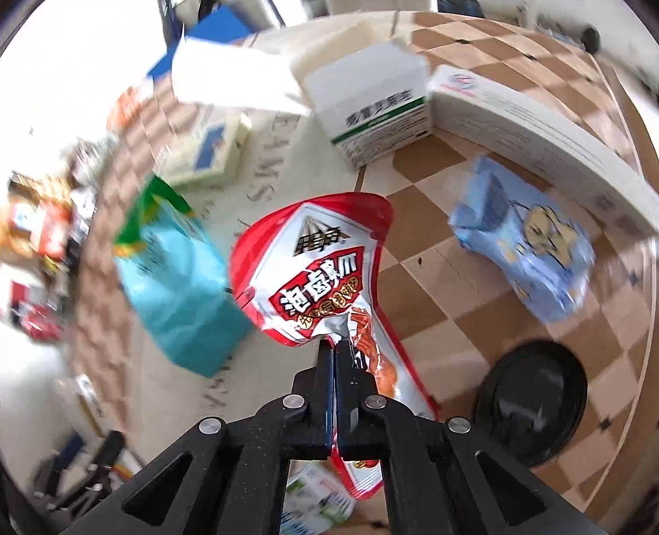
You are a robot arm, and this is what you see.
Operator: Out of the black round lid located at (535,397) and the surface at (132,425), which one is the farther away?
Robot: I'd go with the surface at (132,425).
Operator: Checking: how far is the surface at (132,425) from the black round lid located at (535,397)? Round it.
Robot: I'd say 42 centimetres.
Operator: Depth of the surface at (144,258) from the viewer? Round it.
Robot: Looks like 20 centimetres.
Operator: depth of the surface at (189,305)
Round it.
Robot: Depth: 18 centimetres.
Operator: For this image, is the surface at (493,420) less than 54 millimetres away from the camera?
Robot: No
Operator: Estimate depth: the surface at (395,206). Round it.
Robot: I'd estimate 17 centimetres.
